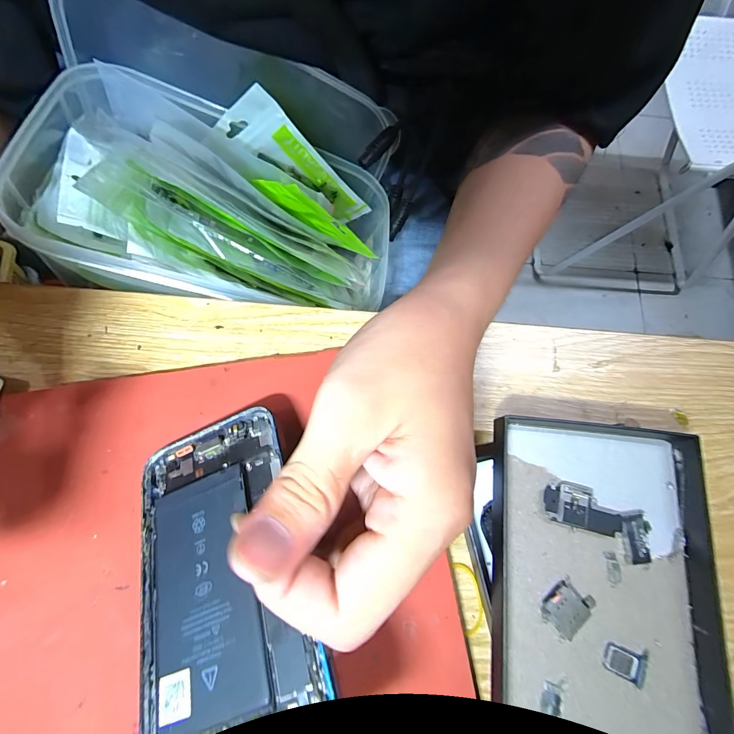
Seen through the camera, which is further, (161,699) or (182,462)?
(182,462)

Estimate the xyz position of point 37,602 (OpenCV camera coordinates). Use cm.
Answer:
(-15.1, 10.8, 15.9)

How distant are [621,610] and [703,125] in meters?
1.029

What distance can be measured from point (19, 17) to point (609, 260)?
4.534 feet

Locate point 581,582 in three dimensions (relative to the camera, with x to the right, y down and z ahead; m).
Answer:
(0.100, 0.100, 0.162)

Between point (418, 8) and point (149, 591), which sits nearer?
point (149, 591)

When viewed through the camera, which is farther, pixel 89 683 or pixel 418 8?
pixel 418 8

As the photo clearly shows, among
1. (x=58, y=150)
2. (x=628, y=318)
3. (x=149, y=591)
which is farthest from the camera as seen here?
(x=628, y=318)

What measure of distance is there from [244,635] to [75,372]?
162mm

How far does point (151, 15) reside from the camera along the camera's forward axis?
0.247 m

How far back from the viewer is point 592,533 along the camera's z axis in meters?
0.164

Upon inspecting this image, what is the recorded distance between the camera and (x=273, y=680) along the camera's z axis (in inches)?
4.59

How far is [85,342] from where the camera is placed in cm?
19.4

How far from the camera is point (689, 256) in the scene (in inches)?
42.04

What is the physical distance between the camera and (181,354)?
19.5 centimetres

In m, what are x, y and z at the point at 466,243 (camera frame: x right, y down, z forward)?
(0.048, -0.059, 0.166)

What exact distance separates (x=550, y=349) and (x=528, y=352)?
0.014 m

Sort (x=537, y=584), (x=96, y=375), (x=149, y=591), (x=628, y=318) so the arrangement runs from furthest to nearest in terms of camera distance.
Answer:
(x=628, y=318), (x=96, y=375), (x=537, y=584), (x=149, y=591)

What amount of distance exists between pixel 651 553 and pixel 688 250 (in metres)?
1.340

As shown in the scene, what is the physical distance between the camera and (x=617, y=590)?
0.161m

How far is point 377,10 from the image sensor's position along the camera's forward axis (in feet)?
0.631

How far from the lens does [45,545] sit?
6.45 inches

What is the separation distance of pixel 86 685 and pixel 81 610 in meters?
0.030
